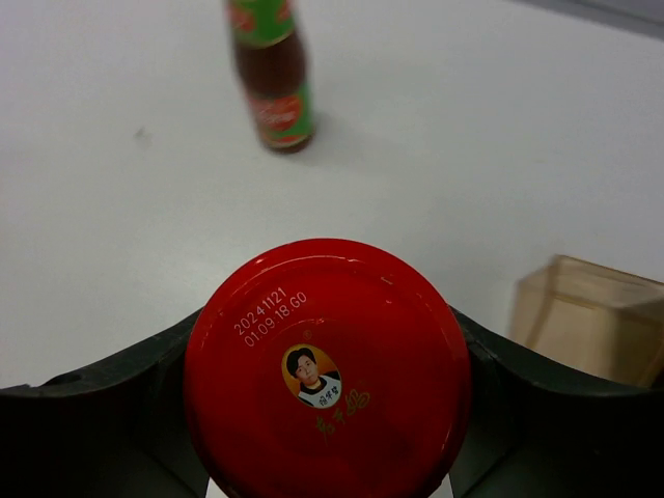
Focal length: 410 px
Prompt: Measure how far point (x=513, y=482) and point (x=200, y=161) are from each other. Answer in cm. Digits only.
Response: 34.0

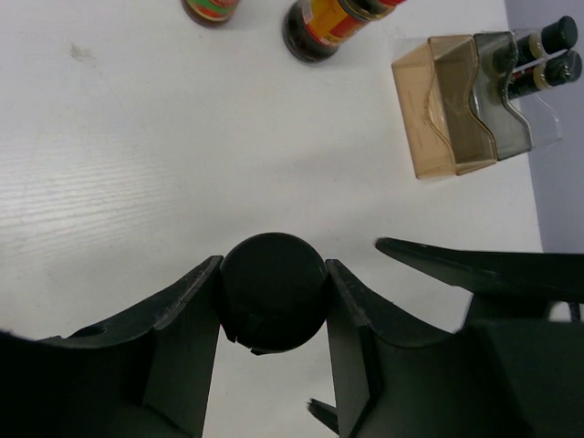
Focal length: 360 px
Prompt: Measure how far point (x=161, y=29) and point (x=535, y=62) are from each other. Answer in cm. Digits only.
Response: 47.7

